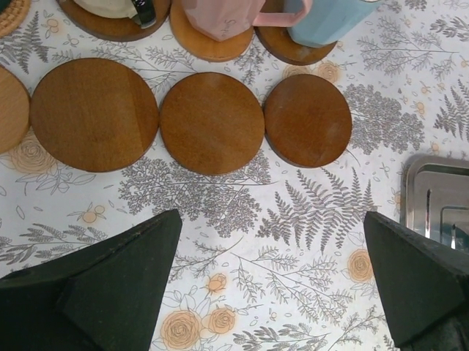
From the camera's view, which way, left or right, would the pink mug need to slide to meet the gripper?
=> right
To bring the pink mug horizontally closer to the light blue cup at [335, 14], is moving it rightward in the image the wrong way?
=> no
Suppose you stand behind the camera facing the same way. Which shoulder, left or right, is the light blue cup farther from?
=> left
